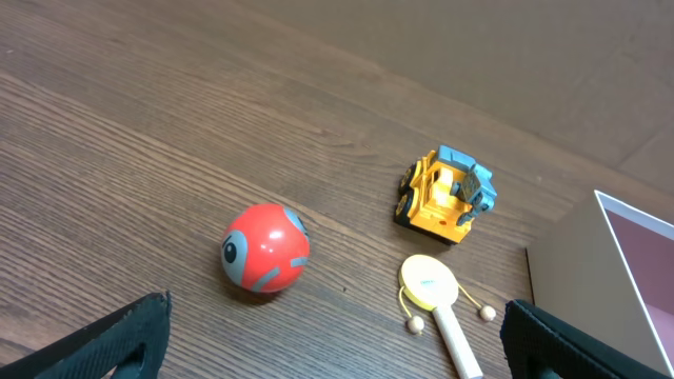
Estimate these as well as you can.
[request] Before the grasp: does the red ball located at (x=265, y=241) fit within a 0.02 meters grip aperture?
[reply] No
[request] the depth at the yellow toy truck located at (x=445, y=190) in meters? Answer in a sentence.
[reply] The yellow toy truck located at (x=445, y=190) sits about 0.30 meters away.
[request] Please tell me the depth of the red ball located at (x=265, y=241) as seen from the camera. (in meters) Answer in a sentence.
[reply] The camera is 0.21 meters from the red ball located at (x=265, y=241).
